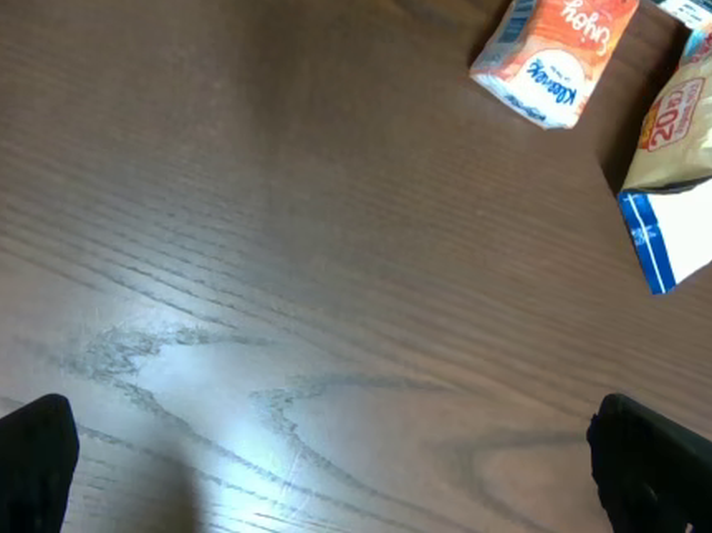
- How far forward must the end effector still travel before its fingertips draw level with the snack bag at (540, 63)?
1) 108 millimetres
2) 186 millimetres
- 2)
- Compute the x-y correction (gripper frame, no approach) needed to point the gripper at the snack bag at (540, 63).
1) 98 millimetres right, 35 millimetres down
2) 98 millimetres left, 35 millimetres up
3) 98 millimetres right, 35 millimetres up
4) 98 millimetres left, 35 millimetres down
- 3)
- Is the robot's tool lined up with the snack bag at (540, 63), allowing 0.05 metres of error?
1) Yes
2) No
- 2)
